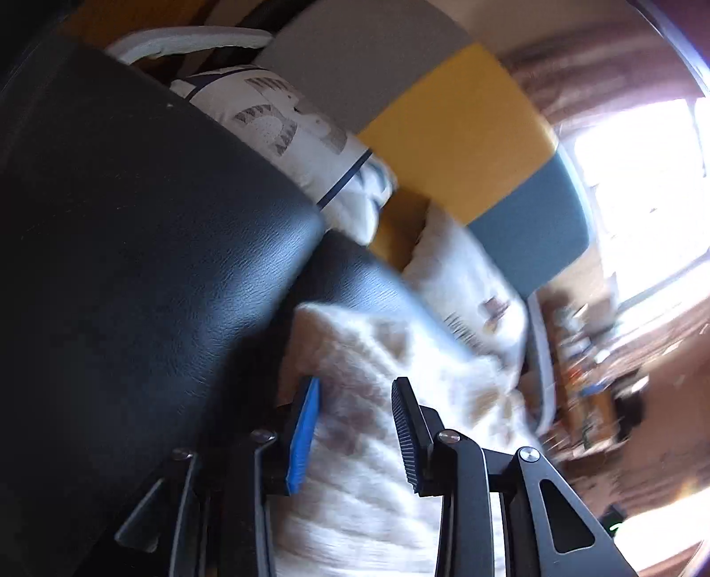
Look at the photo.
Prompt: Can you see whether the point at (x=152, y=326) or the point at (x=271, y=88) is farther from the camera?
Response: the point at (x=271, y=88)

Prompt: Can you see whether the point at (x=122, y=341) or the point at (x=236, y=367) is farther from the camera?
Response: the point at (x=236, y=367)

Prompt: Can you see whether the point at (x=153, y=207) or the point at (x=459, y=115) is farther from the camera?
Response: the point at (x=459, y=115)

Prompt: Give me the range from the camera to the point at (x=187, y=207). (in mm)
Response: 147 millimetres

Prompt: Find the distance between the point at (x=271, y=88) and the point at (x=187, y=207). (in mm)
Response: 455 millimetres

